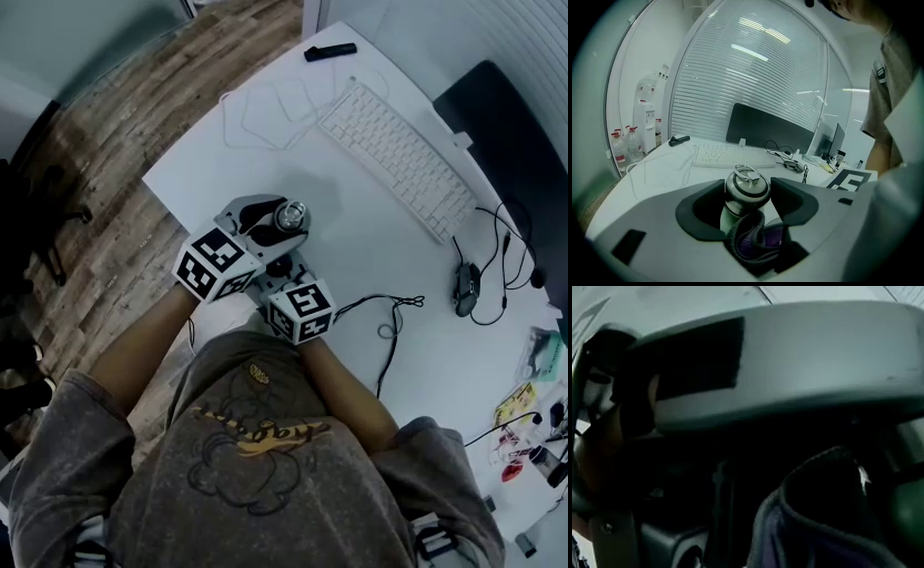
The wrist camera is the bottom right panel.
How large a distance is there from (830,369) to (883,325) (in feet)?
0.06

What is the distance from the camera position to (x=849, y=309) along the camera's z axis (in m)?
0.04

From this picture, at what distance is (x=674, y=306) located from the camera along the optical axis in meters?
2.07

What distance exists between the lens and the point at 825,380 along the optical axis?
0.04 meters

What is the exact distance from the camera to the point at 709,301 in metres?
1.94

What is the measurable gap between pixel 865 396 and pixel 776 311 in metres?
0.03

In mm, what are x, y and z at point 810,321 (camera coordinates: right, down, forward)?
(14, -26, 46)

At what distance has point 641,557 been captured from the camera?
0.08 m

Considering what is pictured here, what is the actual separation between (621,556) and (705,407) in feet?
0.25

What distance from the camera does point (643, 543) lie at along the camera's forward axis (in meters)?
0.08

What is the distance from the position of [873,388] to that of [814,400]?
0.042ft

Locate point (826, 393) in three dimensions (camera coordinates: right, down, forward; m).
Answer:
(0.016, -0.007, 0.041)

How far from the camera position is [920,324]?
0.127ft

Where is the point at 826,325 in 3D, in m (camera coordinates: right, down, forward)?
(0.017, -0.024, 0.044)

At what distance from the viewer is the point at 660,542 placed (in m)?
0.08

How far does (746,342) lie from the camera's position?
1.99 inches

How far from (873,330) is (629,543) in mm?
112
